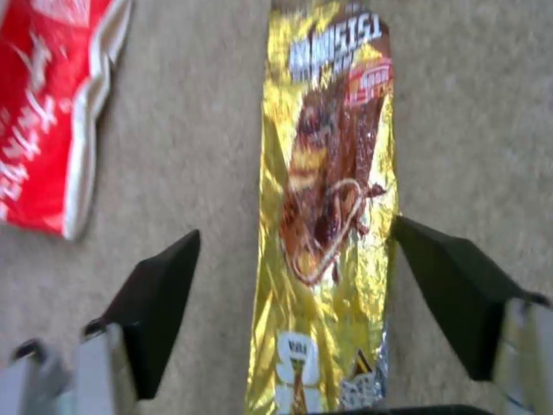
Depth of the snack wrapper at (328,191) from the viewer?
The snack wrapper at (328,191) sits about 5.3 inches away.
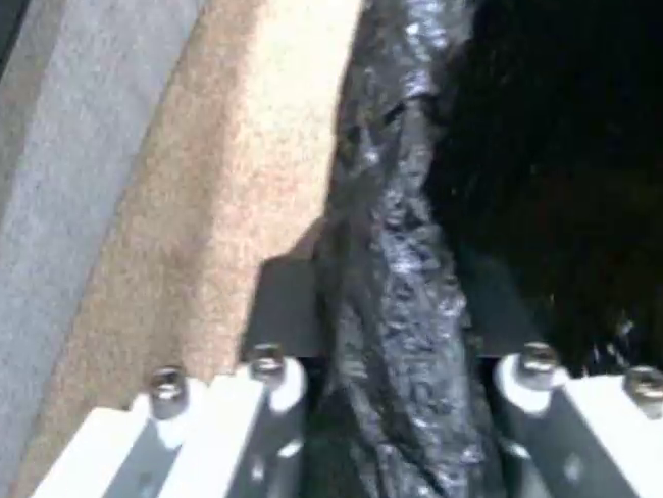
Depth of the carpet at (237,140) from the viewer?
The carpet at (237,140) sits about 16.8 inches away.
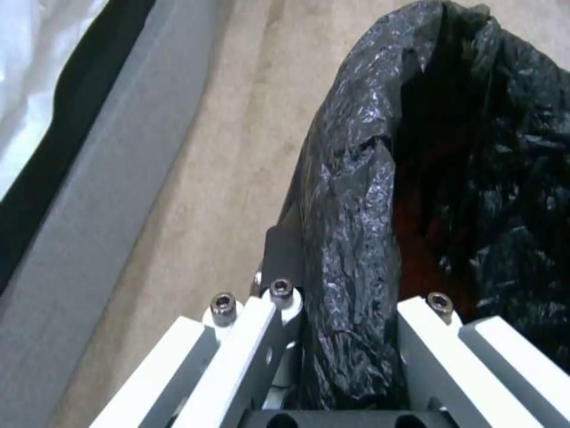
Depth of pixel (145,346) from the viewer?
Pixel (145,346) sits about 18.6 inches away.
